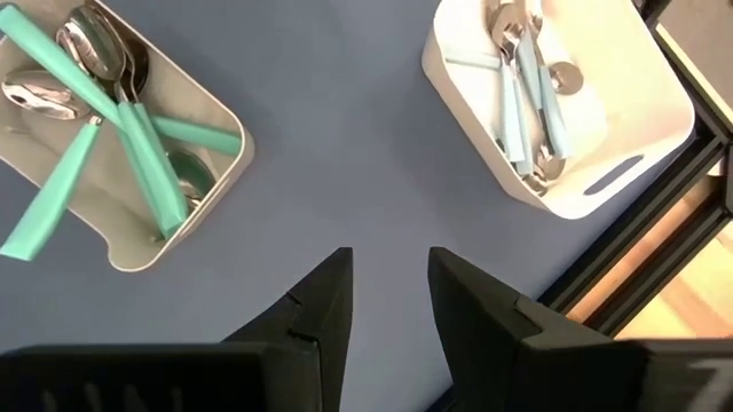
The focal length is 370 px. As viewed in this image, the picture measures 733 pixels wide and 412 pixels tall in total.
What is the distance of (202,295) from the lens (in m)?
0.347

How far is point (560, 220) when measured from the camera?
36.8cm

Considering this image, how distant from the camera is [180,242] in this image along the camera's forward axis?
344 mm

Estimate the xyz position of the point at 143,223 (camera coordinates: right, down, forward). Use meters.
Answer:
(-0.198, 0.016, 0.332)

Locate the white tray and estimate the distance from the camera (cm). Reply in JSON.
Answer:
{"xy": [641, 115], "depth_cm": 32.0}

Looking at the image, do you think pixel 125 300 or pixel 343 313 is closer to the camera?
pixel 343 313

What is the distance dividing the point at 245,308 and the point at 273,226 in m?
0.083

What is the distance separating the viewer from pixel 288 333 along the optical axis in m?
0.061

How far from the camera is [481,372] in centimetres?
7.2

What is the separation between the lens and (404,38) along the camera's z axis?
34.4cm

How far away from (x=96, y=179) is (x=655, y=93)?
48.0cm

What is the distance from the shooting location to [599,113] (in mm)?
356

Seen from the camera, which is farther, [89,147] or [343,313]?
[89,147]

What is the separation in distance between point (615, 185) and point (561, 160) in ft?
0.219

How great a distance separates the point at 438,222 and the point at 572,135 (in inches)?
6.06

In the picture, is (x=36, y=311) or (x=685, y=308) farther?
(x=685, y=308)

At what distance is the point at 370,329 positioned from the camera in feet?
1.186

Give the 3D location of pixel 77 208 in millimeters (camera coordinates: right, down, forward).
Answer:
(-219, 3, 281)
